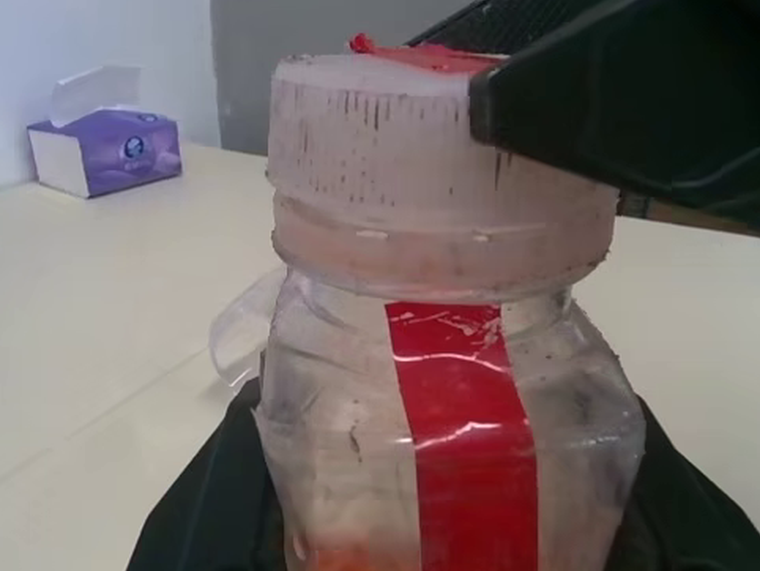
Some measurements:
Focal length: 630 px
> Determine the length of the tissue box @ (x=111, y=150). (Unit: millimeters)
143 mm
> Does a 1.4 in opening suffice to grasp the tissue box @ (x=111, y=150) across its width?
no
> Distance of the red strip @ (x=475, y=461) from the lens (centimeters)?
5.7 cm
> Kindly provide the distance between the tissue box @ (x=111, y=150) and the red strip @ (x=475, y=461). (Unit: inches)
25.1 in
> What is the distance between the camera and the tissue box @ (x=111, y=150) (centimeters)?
60.8 cm
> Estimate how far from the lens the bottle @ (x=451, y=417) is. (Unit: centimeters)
5.8 cm
